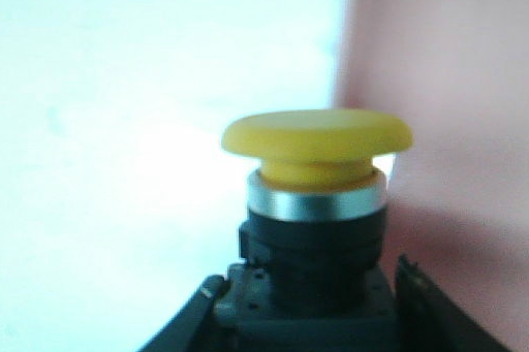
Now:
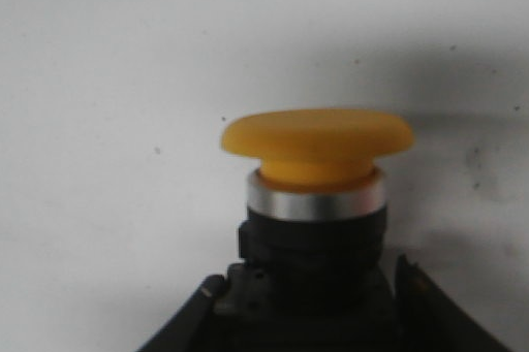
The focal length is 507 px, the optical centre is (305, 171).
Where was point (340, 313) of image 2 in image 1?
moved
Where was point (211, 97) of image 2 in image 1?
out of view
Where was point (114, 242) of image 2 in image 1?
out of view
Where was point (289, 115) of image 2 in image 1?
moved
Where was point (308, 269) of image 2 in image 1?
moved
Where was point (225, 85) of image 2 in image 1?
out of view
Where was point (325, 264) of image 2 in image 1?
moved
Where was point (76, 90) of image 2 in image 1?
out of view
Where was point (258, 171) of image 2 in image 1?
moved
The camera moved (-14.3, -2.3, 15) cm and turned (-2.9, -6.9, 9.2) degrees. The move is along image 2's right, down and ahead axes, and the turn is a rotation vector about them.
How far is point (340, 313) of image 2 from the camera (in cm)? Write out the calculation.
Match in image 1: it moved, so can't triangulate
Depth: about 9.8 cm
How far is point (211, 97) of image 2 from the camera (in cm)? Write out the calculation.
Match in image 1: out of view, so can't triangulate
Depth: about 14.8 cm
